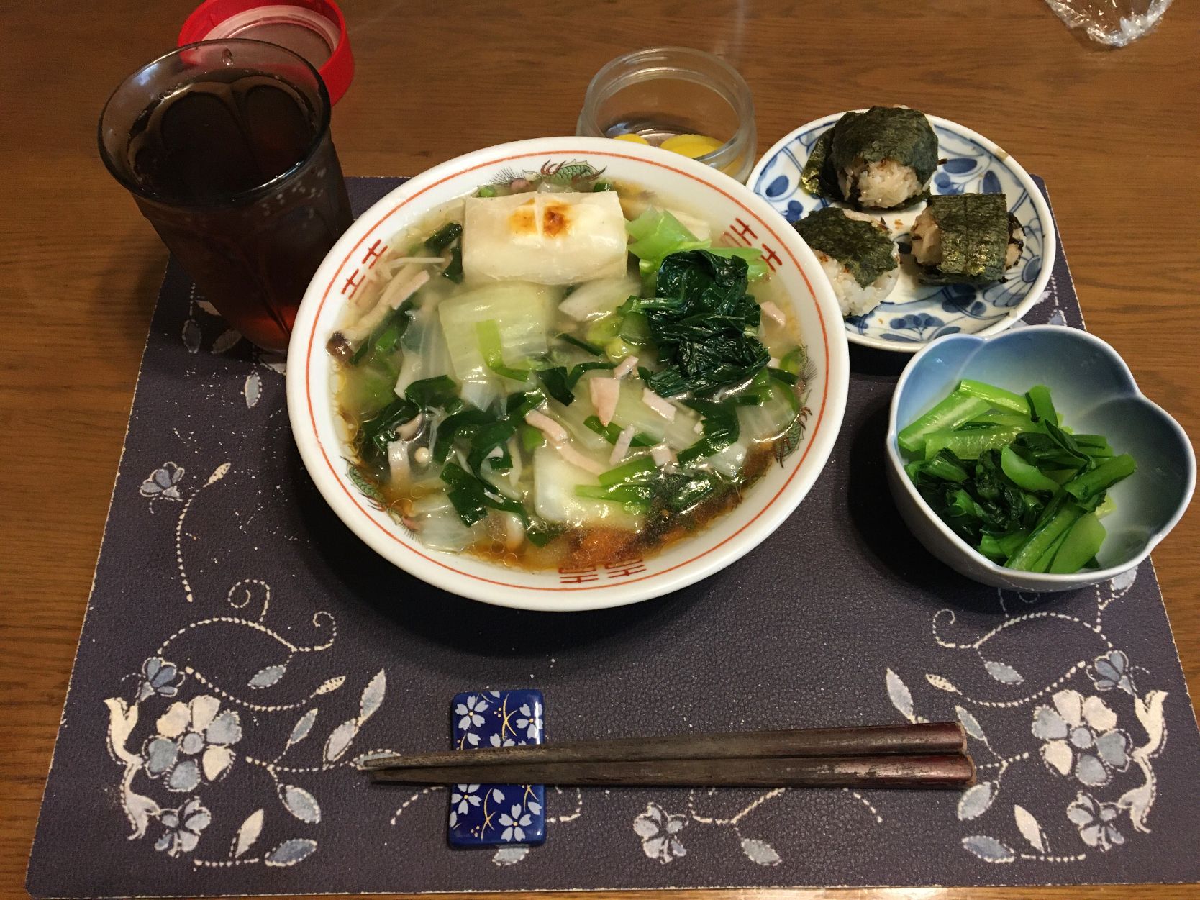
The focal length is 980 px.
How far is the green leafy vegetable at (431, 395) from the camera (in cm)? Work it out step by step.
Opposite edges: (405, 395), (457, 395)
Real size ≈ 2.2 cm
Size in pixels = 457 − 405 = 52 px
Depth = focal length × real size ÷ size in pixels = 980 × 2.2 ÷ 52 = 41.5 cm
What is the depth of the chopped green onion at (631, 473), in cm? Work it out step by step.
Opposite edges: (598, 481), (655, 464)
Real size ≈ 2.4 cm
Size in pixels = √((655 − 598)² + (481 − 464)²) = 59 px
Depth = focal length × real size ÷ size in pixels = 980 × 2.4 ÷ 59 = 39.9 cm
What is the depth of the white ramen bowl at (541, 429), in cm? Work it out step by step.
Opposite edges: (286, 373), (848, 373)
Real size ≈ 22.2 cm
Size in pixels = 848 − 286 = 562 px
Depth = focal length × real size ÷ size in pixels = 980 × 22.2 ÷ 562 = 38.7 cm
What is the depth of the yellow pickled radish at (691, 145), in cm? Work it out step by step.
Opposite edges: (663, 141), (720, 147)
Real size ≈ 3.0 cm
Size in pixels = √((720 − 663)² + (147 − 141)²) = 57 px
Depth = focal length × real size ÷ size in pixels = 980 × 3.0 ÷ 57 = 51.6 cm
